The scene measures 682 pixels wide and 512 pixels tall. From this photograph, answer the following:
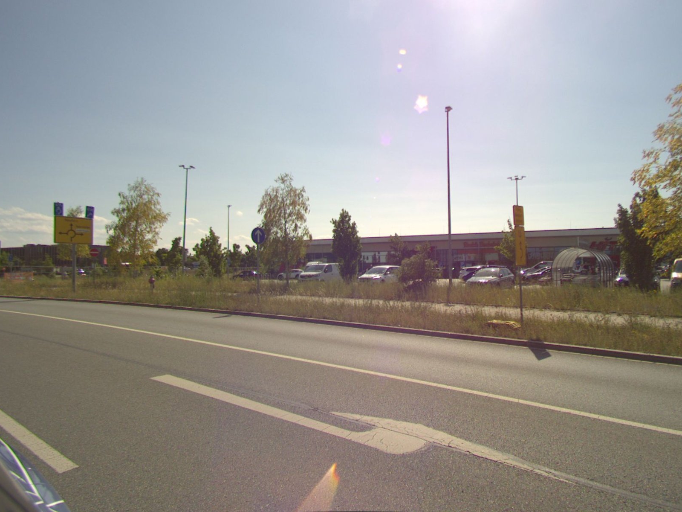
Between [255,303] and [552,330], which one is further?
[255,303]

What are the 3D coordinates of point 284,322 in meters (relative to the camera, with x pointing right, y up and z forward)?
(-1.53, -1.75, 11.67)

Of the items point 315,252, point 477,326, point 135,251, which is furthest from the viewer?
point 135,251

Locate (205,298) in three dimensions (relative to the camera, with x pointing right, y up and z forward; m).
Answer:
(-5.14, -1.56, 16.44)

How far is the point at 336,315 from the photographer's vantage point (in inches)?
481

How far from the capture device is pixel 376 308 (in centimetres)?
1303

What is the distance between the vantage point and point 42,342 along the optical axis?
833cm

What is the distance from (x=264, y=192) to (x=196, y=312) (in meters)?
10.4

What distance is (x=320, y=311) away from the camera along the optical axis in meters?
12.8

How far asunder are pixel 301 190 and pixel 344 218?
4.52 metres

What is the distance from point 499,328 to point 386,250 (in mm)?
62007

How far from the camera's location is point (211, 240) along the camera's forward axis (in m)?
35.0

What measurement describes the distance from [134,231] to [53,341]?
25161mm

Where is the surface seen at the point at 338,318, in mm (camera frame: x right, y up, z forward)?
(-66, -1716, 12154)

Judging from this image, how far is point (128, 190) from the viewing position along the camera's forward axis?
32606mm

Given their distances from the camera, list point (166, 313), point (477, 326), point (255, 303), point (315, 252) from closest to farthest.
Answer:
1. point (477, 326)
2. point (166, 313)
3. point (255, 303)
4. point (315, 252)

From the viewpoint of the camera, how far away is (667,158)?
41.0 ft

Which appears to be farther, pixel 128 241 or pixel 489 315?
pixel 128 241

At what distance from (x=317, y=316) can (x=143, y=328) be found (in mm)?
4350

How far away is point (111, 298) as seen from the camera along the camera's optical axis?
761 inches

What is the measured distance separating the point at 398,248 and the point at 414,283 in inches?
1789

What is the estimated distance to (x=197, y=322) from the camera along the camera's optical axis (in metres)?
11.6

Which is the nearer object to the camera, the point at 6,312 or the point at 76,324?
the point at 76,324
